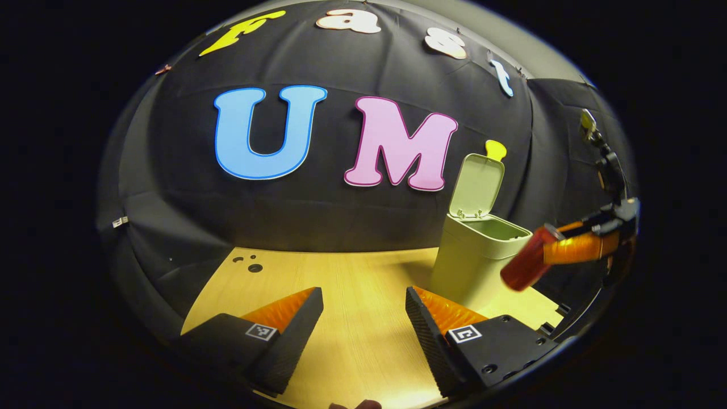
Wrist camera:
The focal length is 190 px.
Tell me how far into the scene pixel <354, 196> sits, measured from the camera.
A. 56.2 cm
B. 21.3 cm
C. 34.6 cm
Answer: A.
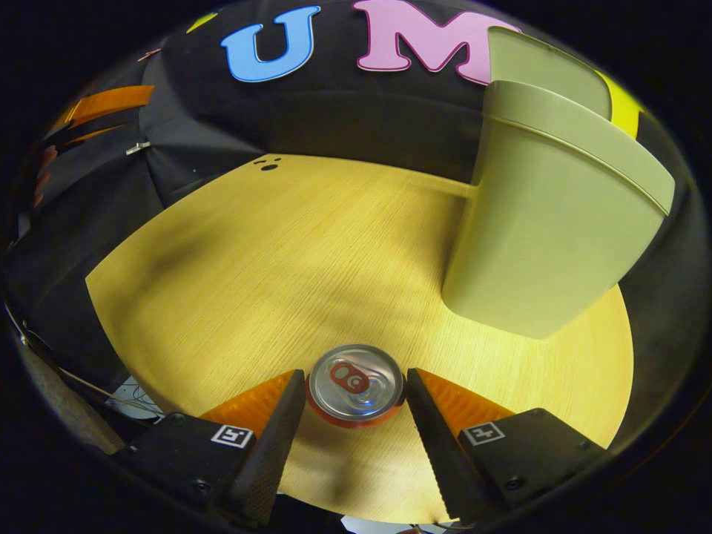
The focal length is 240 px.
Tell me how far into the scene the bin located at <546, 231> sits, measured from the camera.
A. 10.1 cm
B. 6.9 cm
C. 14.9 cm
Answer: C.
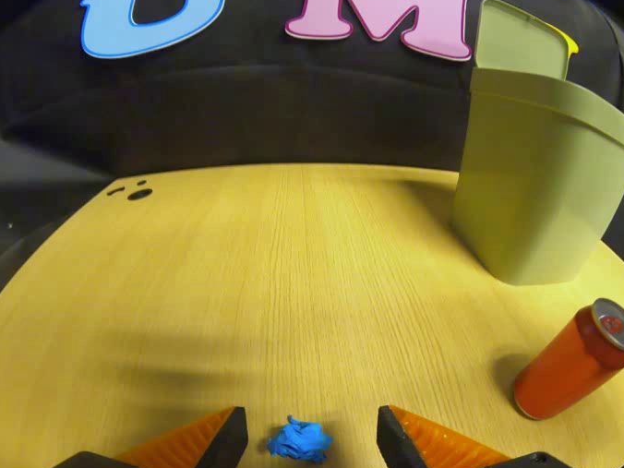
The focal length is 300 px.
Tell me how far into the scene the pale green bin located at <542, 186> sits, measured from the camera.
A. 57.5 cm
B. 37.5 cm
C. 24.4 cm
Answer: C.
